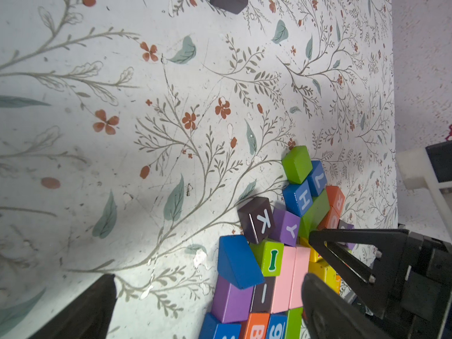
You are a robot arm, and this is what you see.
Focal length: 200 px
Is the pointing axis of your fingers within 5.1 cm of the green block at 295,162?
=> no
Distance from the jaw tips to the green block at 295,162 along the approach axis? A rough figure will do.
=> 14 cm
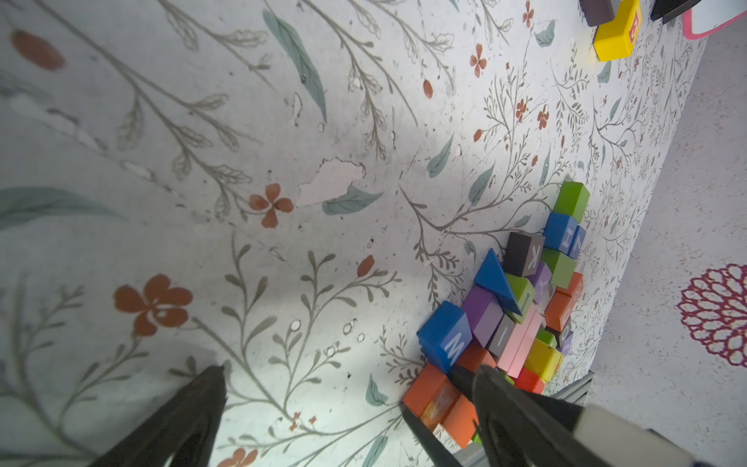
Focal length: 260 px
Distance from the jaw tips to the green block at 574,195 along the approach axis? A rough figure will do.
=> 17 cm
